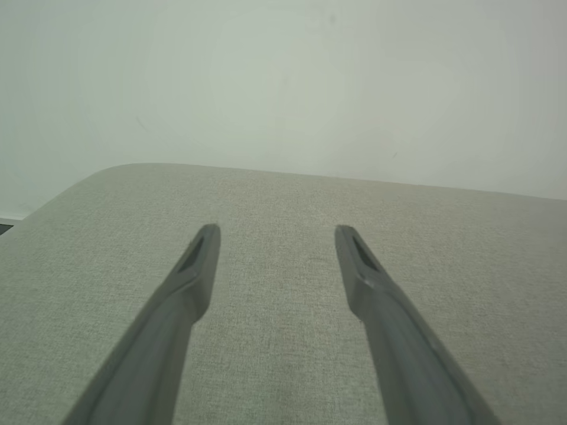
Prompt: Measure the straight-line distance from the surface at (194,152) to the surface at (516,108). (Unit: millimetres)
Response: Approximately 694 millimeters.

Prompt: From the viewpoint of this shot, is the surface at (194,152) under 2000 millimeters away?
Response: Yes.

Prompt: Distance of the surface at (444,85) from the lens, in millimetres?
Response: Approximately 590 millimeters.

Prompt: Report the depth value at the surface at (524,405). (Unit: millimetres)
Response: Approximately 184 millimeters.

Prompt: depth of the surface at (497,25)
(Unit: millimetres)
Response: Approximately 539 millimeters.

